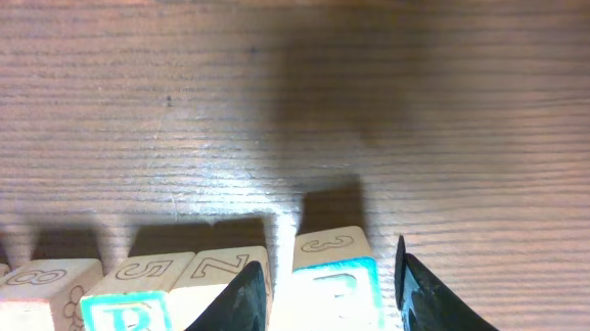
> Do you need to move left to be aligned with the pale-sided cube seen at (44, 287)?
Yes
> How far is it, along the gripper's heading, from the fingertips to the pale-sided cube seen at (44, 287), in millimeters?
18 millimeters
